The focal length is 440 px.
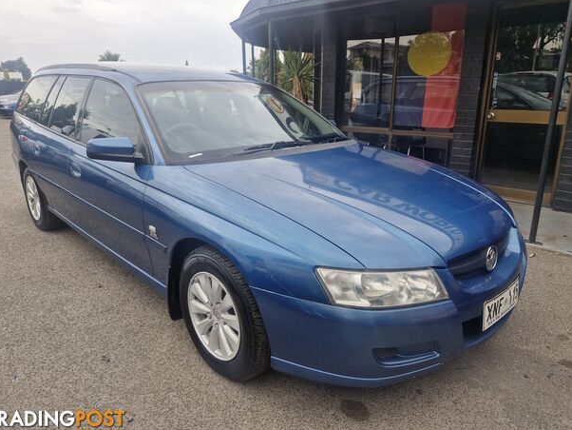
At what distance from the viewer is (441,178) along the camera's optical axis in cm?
271

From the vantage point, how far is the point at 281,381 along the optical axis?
2291mm

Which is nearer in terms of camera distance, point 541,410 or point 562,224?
point 541,410

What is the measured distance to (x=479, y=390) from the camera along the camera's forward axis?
2.20 meters

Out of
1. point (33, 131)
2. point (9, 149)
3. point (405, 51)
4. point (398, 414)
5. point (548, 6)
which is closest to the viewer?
point (398, 414)

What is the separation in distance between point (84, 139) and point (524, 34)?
17.0 feet

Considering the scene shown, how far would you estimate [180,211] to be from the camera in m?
2.30

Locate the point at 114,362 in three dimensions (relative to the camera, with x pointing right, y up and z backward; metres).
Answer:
(-0.95, -0.82, -2.43)

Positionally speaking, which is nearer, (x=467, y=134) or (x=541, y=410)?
(x=541, y=410)

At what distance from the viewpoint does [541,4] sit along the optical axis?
204 inches

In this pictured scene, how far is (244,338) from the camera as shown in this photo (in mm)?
2043

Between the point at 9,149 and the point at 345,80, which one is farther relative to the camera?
the point at 9,149

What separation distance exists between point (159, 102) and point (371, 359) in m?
2.06

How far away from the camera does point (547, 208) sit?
5372 millimetres

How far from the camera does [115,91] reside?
3.06 m

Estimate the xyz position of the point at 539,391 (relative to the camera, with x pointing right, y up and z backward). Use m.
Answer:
(1.27, -0.89, -2.20)

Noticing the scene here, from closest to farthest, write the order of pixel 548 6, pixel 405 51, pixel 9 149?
1. pixel 548 6
2. pixel 405 51
3. pixel 9 149

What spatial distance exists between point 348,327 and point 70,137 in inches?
112

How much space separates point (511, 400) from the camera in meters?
2.13

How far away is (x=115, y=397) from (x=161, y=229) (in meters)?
0.88

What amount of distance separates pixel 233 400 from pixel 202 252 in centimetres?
74

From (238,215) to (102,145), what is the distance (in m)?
1.04

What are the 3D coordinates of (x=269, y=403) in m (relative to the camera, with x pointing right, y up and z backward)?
(-0.08, -0.92, -2.13)
